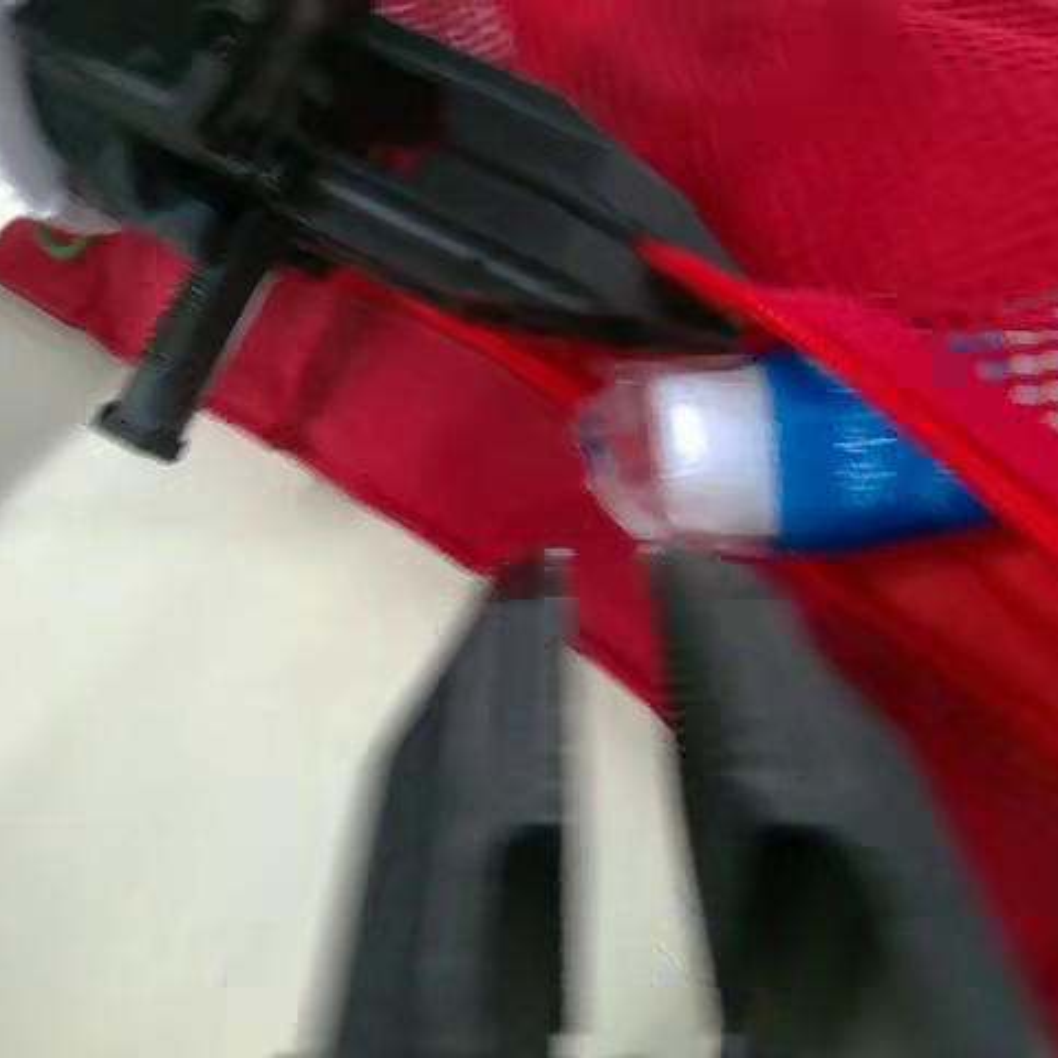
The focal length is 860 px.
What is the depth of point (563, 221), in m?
0.124
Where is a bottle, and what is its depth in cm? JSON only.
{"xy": [757, 452], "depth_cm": 11.6}
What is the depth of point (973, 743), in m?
0.120
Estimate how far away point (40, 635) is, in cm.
17.9
